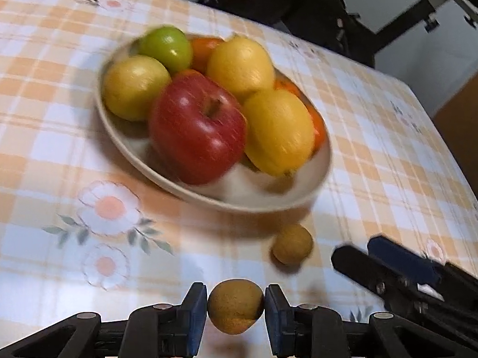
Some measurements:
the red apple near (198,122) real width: 57 millimeters.
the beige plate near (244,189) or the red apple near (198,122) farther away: The beige plate.
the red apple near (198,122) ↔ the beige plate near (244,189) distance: 73 millimeters.
